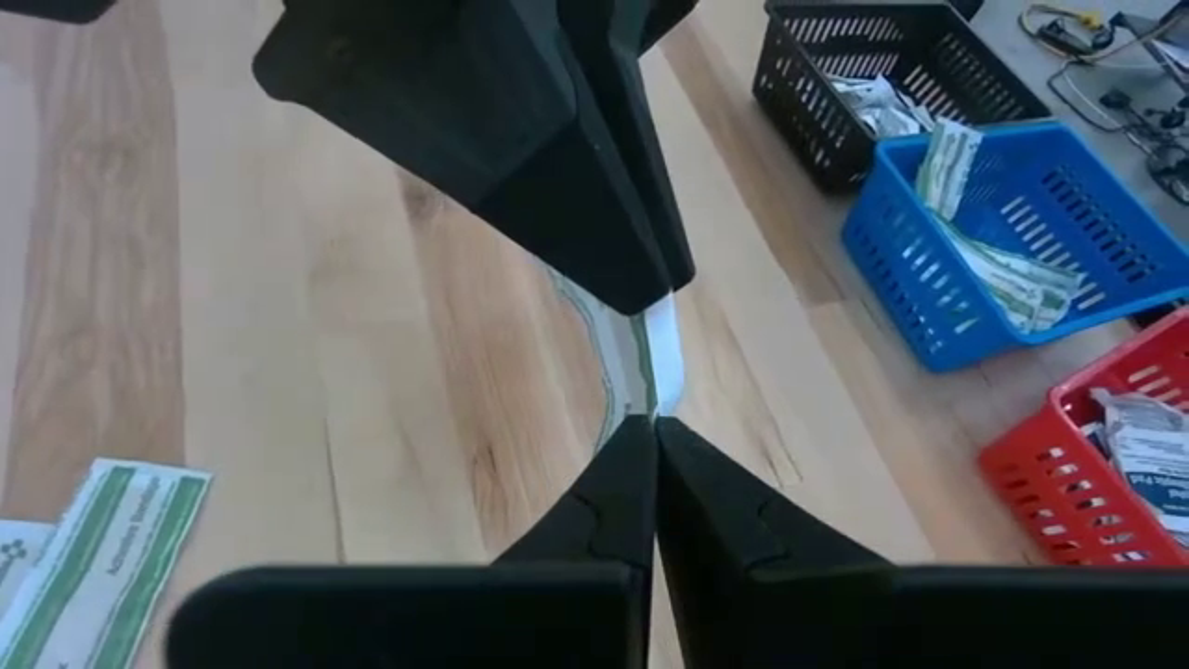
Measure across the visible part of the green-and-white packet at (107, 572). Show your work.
Actual size ≈ 3.4 cm
Edge pixels: (47, 546), (156, 594)
Apparent size = √((156 - 47)² + (594 - 546)²) = 119 px
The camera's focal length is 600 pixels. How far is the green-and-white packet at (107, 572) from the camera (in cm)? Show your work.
Distance = focal length × actual size / apparent size = 600 × 3.4 / 119 = 17.1 cm
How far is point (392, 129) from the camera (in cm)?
11.3
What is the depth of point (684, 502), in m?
0.079
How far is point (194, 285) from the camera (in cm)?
22.6
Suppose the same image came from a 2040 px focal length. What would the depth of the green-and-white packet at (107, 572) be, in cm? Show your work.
Distance = focal length × actual size / apparent size = 2040 × 3.4 / 119 = 58.3 cm
